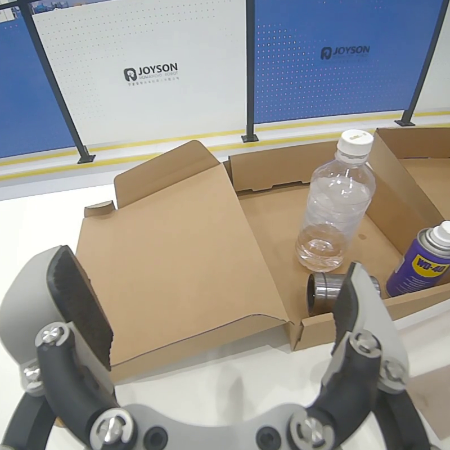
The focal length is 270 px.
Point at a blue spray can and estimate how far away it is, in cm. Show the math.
Pixel: (435, 249)
Edges: (409, 247), (441, 276)
Apparent size = √((441 − 409)² + (276 − 247)²) = 43 px
Real size ≈ 4.2 cm
Distance from the camera = focal length × real size ÷ apparent size = 270 × 4.2 ÷ 43 = 26.4 cm
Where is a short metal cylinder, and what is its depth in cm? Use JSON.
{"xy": [323, 286], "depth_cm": 29.7}
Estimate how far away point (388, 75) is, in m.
2.036
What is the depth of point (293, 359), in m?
0.298
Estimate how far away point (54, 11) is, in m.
1.615
